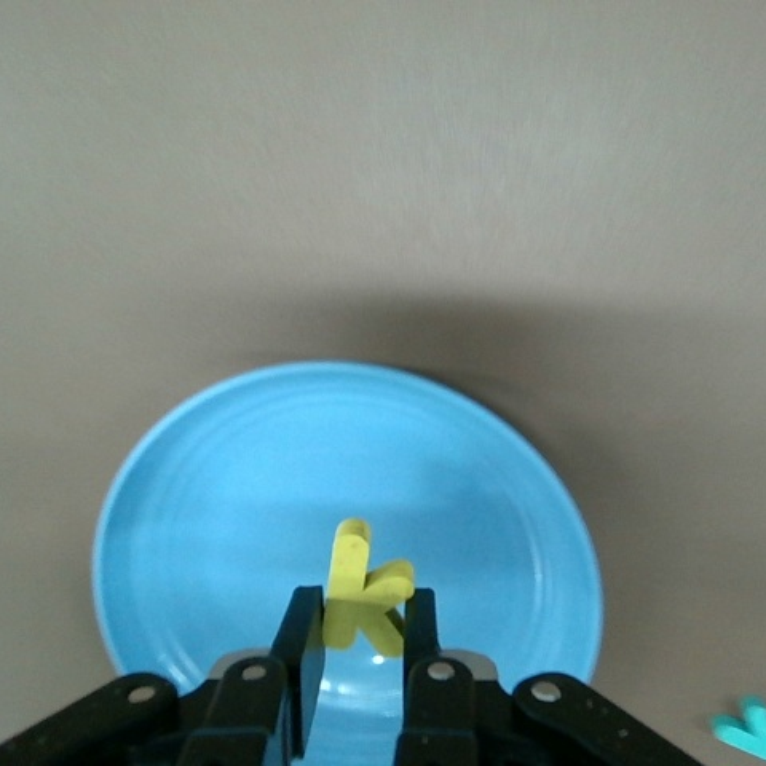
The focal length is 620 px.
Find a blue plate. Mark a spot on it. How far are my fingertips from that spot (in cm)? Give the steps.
Where the fingertips would meet: at (361, 623), depth ~ 16.4 cm
Blue plate: at (227, 503), depth ~ 25.6 cm
Ahead = object depth - fingertip depth = 25.6 - 16.4 = 9.2 cm
Right of the fingertips ~ -6.1 cm
Down from the fingertips ~ -1.5 cm
Straight-line distance = sqrt(ahead**2 + right**2 + down**2) = sqrt(9.2**2 + (-6.1)**2 + (-1.5)**2) = 11.1 cm
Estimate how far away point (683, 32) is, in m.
0.21
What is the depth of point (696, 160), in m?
0.21
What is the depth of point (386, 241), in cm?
23.2
